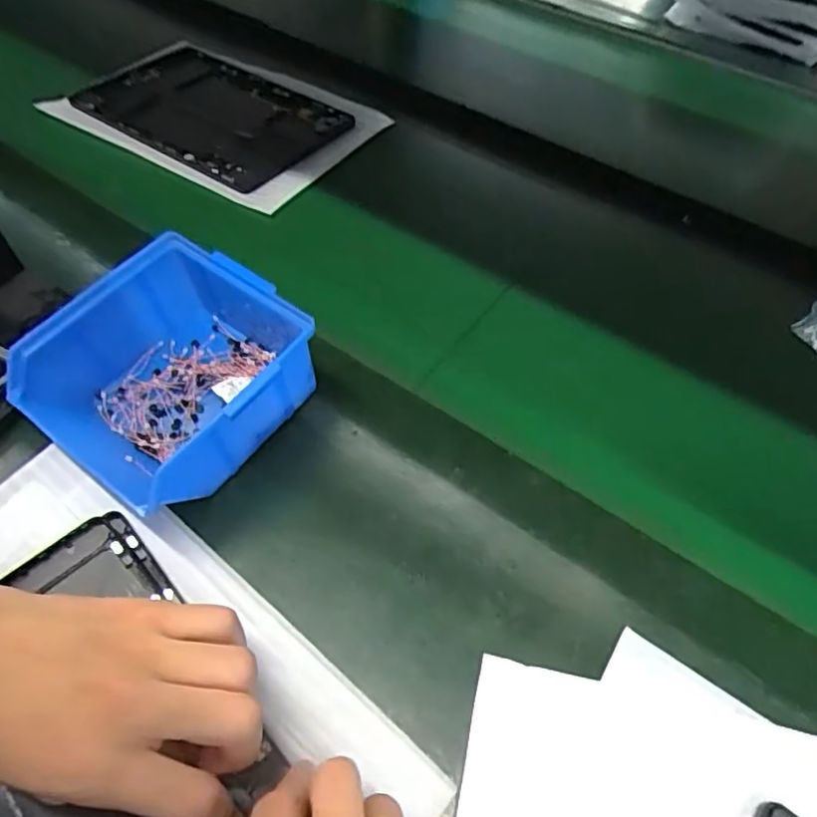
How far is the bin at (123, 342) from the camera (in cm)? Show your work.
Endpoints: (72, 459), (258, 275)
Physical size ~ 15.1 cm
Size in pixels = sqrt((258 - 72)**2 + (459 - 275)**2) = 262 px
Focal length ~ 580 px
Depth = focal length * physical size / size in pixels = 580 * 15.1 / 262 = 33.4 cm
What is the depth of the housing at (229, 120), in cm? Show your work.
Endpoints: (70, 96), (353, 125)
Physical size ~ 27.4 cm
Size in pixels = sqrt((353 - 70)**2 + (125 - 96)**2) = 284 px
Depth = focal length * physical size / size in pixels = 580 * 27.4 / 284 = 56.0 cm
